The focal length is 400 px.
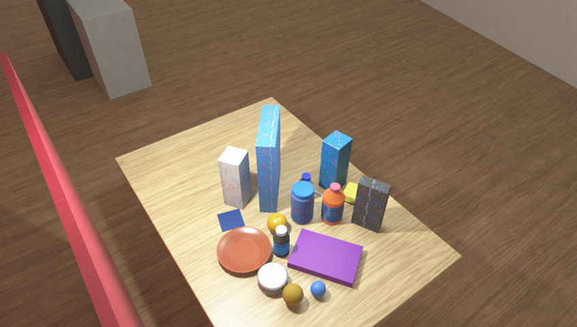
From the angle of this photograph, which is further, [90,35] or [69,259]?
[90,35]

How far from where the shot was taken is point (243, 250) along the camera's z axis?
3.928 ft

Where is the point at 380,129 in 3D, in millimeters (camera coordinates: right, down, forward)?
(602, -224, 2624)

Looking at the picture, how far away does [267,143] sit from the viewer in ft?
3.680

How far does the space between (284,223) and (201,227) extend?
0.873ft

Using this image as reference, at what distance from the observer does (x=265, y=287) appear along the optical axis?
107.8cm

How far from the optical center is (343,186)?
4.580 feet

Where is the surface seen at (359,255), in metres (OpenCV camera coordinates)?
(0.206, 0.265, 1.164)

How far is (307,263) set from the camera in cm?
114.3

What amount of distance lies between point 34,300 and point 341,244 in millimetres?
1419

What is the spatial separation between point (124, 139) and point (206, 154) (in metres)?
1.249

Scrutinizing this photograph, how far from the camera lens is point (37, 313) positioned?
1.700 metres

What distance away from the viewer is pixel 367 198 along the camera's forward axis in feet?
3.862

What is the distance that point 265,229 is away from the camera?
125.7 cm

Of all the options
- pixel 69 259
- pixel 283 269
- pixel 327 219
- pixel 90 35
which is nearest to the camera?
pixel 283 269

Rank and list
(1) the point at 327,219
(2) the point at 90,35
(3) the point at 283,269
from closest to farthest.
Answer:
(3) the point at 283,269
(1) the point at 327,219
(2) the point at 90,35

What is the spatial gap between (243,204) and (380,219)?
434mm

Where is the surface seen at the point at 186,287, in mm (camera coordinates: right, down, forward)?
(-456, 553, 1790)

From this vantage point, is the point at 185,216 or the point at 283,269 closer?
the point at 283,269

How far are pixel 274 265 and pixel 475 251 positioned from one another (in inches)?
49.40

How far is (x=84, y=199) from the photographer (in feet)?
7.091

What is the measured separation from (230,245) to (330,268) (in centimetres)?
30.6
